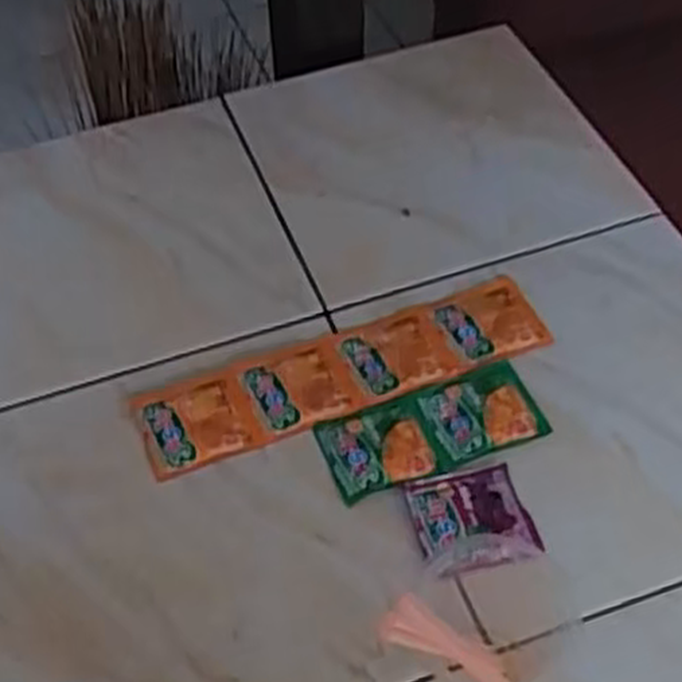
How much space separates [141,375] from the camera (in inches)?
29.41

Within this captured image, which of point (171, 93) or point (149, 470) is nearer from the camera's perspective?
point (149, 470)

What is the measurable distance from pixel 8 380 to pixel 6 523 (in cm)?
12.8

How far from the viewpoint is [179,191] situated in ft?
2.818

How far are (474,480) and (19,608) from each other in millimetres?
307

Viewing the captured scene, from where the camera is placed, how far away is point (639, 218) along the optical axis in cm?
83.0

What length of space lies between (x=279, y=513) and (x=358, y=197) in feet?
1.006

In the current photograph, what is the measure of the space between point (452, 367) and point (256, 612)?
232 millimetres

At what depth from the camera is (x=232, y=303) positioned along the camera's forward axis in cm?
79.0

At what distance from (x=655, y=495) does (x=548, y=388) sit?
4.22 inches

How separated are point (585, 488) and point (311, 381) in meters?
0.208

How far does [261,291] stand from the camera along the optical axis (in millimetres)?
798

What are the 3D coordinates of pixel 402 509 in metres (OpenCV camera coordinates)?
(0.041, 0.112, 0.670)

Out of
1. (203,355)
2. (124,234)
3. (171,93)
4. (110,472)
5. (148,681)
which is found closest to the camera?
(148,681)

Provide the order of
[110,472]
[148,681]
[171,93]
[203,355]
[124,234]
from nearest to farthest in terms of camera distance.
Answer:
1. [148,681]
2. [110,472]
3. [203,355]
4. [124,234]
5. [171,93]

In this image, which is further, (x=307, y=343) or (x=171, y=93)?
(x=171, y=93)

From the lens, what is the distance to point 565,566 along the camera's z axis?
2.080 feet

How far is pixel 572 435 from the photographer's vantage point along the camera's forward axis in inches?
27.79

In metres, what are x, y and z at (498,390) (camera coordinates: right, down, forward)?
(0.112, 0.036, 0.720)

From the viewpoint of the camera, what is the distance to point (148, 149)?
89.2 cm

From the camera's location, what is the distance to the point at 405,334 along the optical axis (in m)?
0.762

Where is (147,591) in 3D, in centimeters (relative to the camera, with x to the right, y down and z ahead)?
(-12.4, 16.0, 63.8)

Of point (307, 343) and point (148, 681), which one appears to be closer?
point (148, 681)
